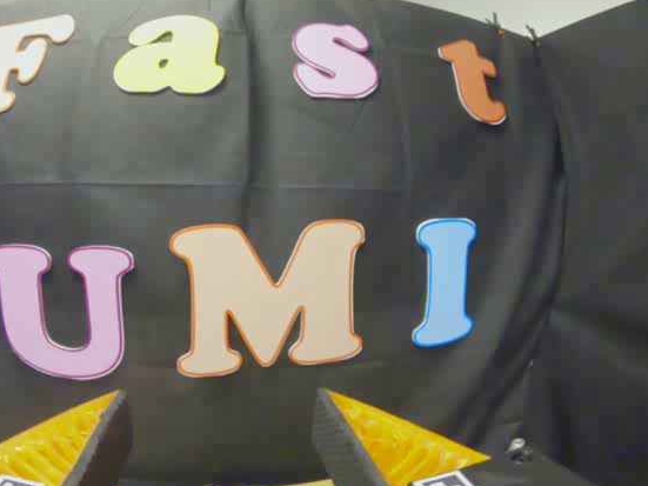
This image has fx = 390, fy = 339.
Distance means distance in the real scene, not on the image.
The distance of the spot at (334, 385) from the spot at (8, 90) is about 100 centimetres.
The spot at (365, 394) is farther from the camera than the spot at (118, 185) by 12 centimetres.
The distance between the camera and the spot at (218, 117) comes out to 69 centimetres.
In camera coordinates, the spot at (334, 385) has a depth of 71 centimetres.
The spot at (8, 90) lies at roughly 56 centimetres from the camera.
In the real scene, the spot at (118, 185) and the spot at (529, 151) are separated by 105 centimetres, point to point.
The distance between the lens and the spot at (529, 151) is 97 centimetres.
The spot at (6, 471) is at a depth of 6 centimetres.
